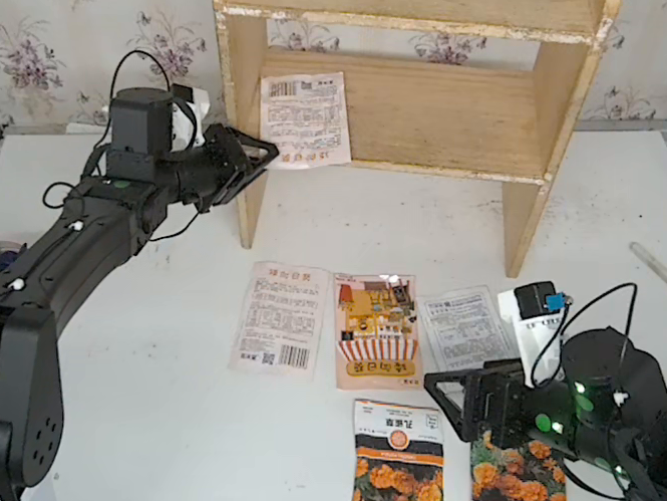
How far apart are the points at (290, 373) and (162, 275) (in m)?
0.249
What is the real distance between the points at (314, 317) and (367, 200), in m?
0.225
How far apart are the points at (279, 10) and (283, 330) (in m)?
0.440
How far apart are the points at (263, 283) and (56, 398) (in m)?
0.514
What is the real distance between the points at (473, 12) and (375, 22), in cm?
10.1
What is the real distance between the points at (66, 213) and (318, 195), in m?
0.544
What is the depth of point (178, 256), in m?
1.069
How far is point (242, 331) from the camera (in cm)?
98.6
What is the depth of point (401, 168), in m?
0.899
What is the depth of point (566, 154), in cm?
84.8
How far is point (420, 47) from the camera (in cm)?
116.9
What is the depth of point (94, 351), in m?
0.969
